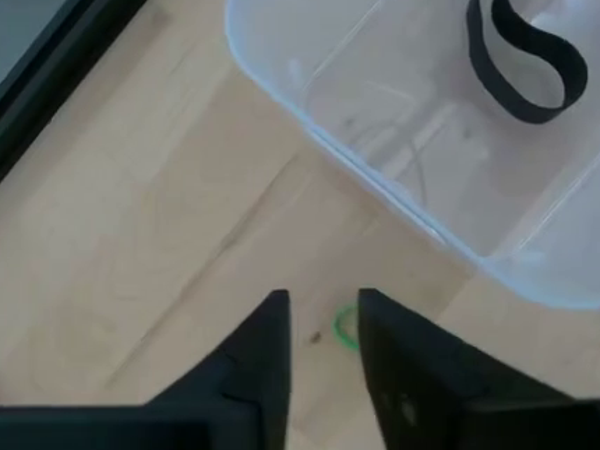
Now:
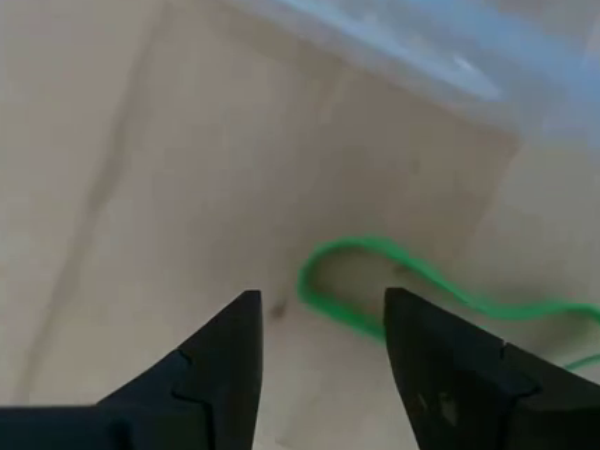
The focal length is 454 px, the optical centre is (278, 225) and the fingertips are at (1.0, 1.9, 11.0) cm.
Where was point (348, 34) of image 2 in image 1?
[382, 193]
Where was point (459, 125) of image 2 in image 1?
[437, 258]
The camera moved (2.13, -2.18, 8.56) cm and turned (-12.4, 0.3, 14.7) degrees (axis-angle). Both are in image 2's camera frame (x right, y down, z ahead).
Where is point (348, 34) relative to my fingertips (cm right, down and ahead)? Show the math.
Same point in image 1: (382, 193)
Lens distortion: small
Without the rotation = (382, 193) rotated by (12.4, -0.3, -14.7) degrees = (359, 66)
Parallax in y = 66 − 34 = 32 px
Pixels from centre = 66 − 225 = -159 px
Depth = (focal length × move down − pixels from centre × move ahead) / parallax = (454 × (-2.18) − (-159) × 8.56) / 32 = (-989.72 − (-1361.04)) / 32 = 371.32 / 32 = 11.6 cm
Right of the camera = (x − centre x) × depth / focal length = (348 − 278) × 11.6 / 454 = 1.8 cm
Down from the camera = (y − centre y) × depth / focal length = (34 − 225) × 11.6 / 454 = -4.9 cm
Offset = (right, down, depth) − fingertips = (1.8, -4.9, 11.6) − (1.0, 1.9, 11.0) = (0.8, -6.8, 0.6) cm
Between the fingers? no
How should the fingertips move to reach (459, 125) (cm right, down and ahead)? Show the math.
Same point in image 1: (437, 258)
Lens distortion: small
Without the rotation = (437, 258) rotated by (12.4, -0.3, -14.7) degrees = (428, 118)
Parallax in x = 428 − 459 = -31 px
Pixels from centre = 428 − 278 = 150 px
Depth = (focal length × move right − pixels from centre × move ahead) / parallax = (454 × 2.13 − 150 × 8.56) / (-31) = (967.02 − 1284) / (-31) = -316.98 / (-31) = 10.2 cm
Right of the camera = (x − centre x) × depth / focal length = (459 − 278) × 10.2 / 454 = 4.1 cm
Down from the camera = (y − centre y) × depth / focal length = (125 − 225) × 10.2 / 454 = -2.2 cm
Offset = (right, down, depth) − fingertips = (4.1, -2.2, 10.2) − (1.0, 1.9, 11.0) = (3.1, -4.1, -0.8) cm
Between the fingers? no
